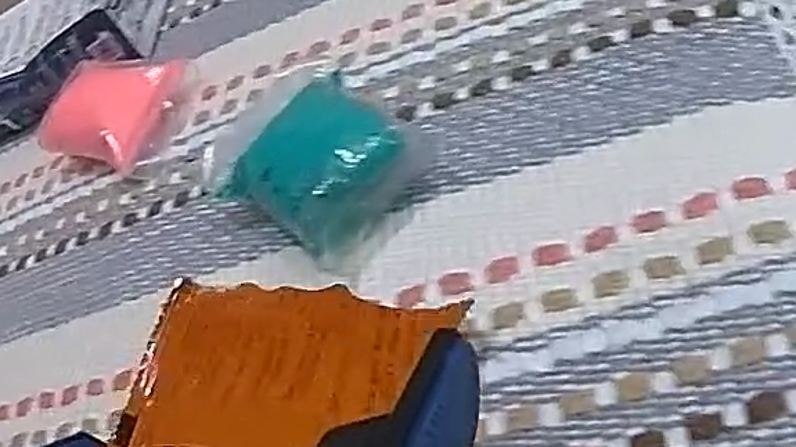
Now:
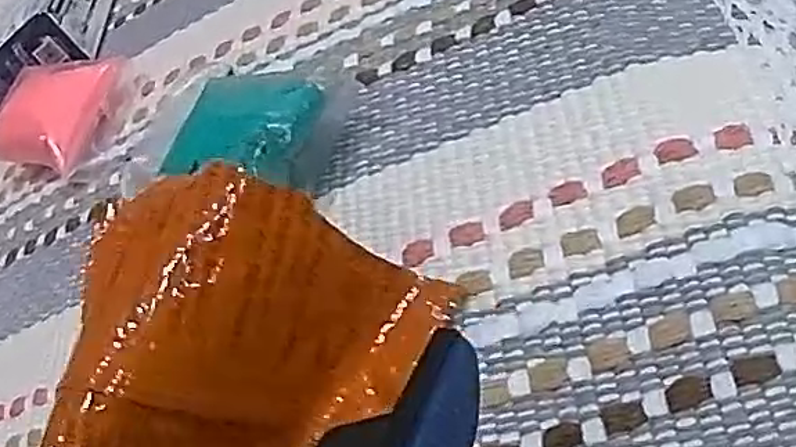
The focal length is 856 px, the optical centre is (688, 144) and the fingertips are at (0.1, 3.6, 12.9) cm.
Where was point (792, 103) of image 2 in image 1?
out of view
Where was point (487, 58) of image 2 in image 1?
[566, 91]
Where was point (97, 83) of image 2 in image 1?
[159, 84]
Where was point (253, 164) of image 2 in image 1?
[339, 179]
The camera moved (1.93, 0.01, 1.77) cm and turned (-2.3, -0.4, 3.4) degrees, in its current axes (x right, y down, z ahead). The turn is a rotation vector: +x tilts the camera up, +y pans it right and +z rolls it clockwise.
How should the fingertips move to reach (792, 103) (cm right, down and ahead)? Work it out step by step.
Match in image 1: out of view, so can't triangulate
Estimated depth ≈ 19.5 cm
Right of the camera = (x − centre x) × depth ÷ focal length = (792 − 688) × 19.5 ÷ 856 = 2.4 cm
Down from the camera = (y − centre y) × depth ÷ focal length = (103 − 144) × 19.5 ÷ 856 = -0.9 cm
From the fingertips = (right, down, depth) − fingertips = (2.4, -0.9, 19.5) − (0.1, 3.6, 12.9) = (2.3, -4.5, 6.6) cm
If I closed now, would that point be between the fingertips? no
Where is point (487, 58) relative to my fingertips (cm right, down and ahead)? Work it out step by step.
Match in image 1: (566, 91)
Lens distortion: small
Without the rotation = (566, 91) rotated by (2.3, 0.4, -3.4) degrees = (568, 64)
Shift in x = 568 − 487 = 81 px
Pixels from centre = 568 − 688 = -120 px
Depth = (focal length × move right − pixels from centre × move ahead) ÷ shift = (856 × 1.93 − (-120) × 1.77) ÷ 81 = (1652.08 − (-212.4)) ÷ 81 = 1864.48 ÷ 81 = 23.0 cm
Right of the camera = (x − centre x) × depth ÷ focal length = (487 − 688) × 23.0 ÷ 856 = -5.4 cm
Down from the camera = (y − centre y) × depth ÷ focal length = (58 − 144) × 23.0 ÷ 856 = -2.3 cm
From the fingertips = (right, down, depth) − fingertips = (-5.4, -2.3, 23.0) − (0.1, 3.6, 12.9) = (-5.5, -5.9, 10.1) cm
If I closed now, would that point be between the fingertips? no
